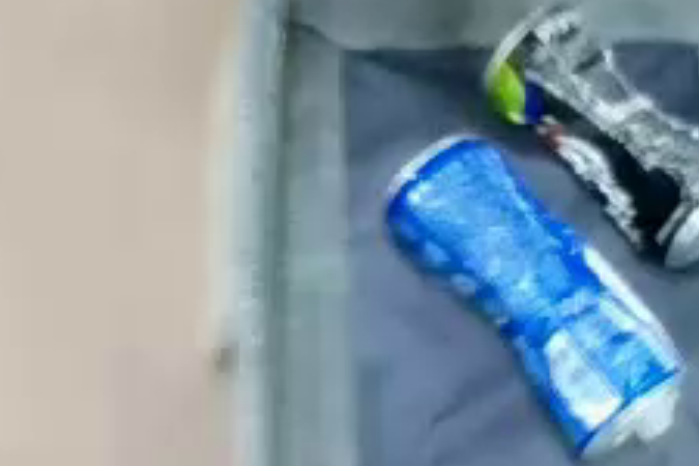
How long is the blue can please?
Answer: 140 millimetres.
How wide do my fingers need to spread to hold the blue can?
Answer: 48 millimetres.
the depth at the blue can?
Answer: 416 millimetres.
